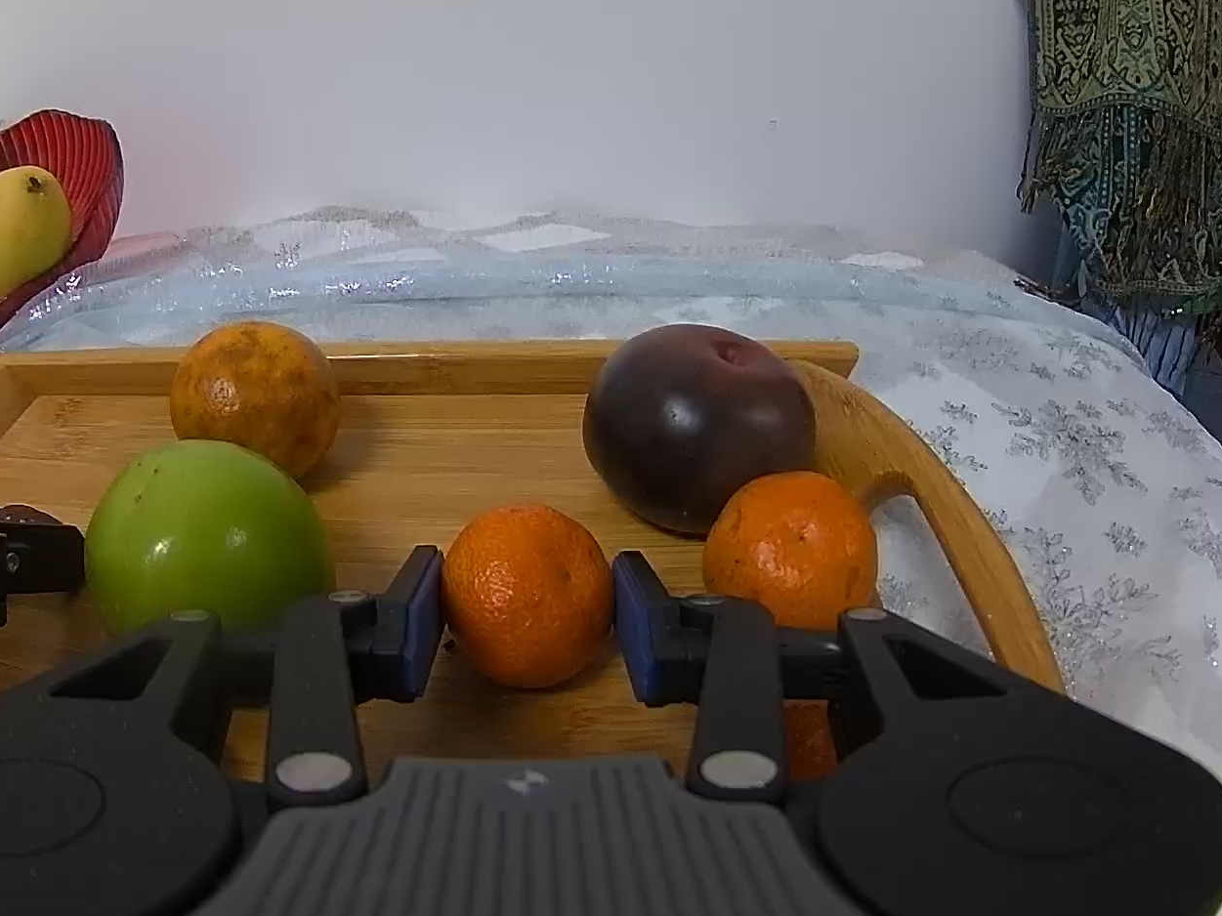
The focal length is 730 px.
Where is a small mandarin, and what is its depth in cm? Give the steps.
Location: (526, 593)
Opposite edges: (526, 504), (526, 689)
Apparent span = 689 - 504 = 185 px
Actual span: about 4.0 cm
Distance = focal length * actual span / apparent span = 730 * 4.0 / 185 = 15.8 cm
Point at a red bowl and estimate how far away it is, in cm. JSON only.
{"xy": [95, 156], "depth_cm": 40.6}
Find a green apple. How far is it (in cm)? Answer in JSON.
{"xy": [207, 532], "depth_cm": 13.2}
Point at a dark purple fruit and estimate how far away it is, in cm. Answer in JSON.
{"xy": [697, 425], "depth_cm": 17.9}
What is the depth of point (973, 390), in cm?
28.3
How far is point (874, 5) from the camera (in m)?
0.47
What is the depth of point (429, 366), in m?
0.26
